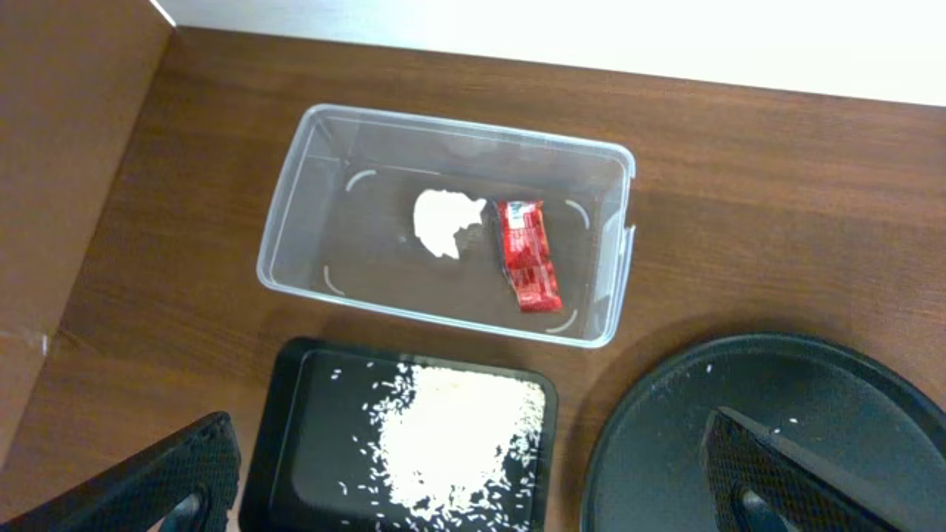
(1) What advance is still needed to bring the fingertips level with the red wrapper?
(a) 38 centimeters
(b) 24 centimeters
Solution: (a) 38 centimeters
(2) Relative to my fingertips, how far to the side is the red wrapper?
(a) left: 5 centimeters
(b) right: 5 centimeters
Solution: (b) right: 5 centimeters
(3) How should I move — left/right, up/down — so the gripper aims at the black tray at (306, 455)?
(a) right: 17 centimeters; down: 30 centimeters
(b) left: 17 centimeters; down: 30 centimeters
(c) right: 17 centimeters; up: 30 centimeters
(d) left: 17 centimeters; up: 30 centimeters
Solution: (b) left: 17 centimeters; down: 30 centimeters
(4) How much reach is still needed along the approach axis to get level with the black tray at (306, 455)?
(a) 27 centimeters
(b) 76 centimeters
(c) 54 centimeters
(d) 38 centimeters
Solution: (a) 27 centimeters
